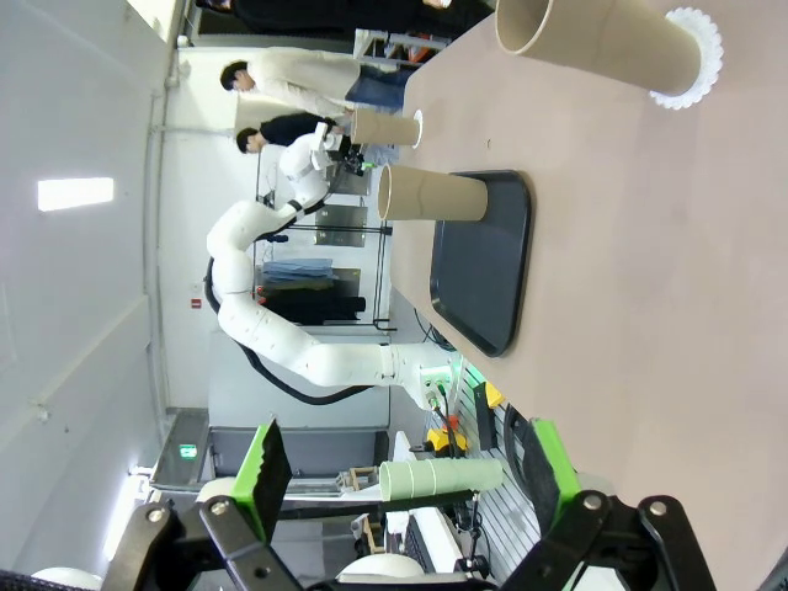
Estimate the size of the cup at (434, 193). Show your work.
Real size ≈ 16.8 cm
Endpoints: (378, 192), (486, 194)
Size in pixels = √((486 − 378)² + (194 − 192)²) = 108 px
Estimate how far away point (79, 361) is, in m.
2.431
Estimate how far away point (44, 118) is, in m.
1.772
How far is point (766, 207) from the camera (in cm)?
22.9
